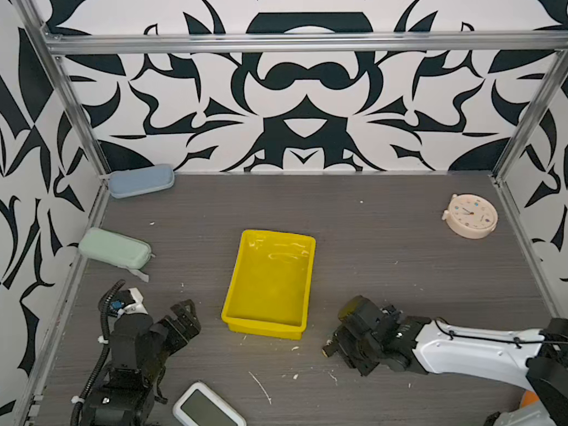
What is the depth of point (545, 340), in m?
0.49
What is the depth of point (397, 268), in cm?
103.4
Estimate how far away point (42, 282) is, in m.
0.97
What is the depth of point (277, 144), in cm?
119.9
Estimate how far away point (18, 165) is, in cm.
88.8
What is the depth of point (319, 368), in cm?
87.6
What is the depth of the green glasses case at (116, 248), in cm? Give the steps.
True size ≈ 18.8 cm
Opposite edges: (81, 239), (150, 257)
Size in pixels = √((150 − 81)² + (257 − 239)²) = 71 px
Focal length ≈ 420 px
Distance from the camera = focal length × true size ÷ size in pixels = 420 × 18.8 ÷ 71 = 111.2 cm
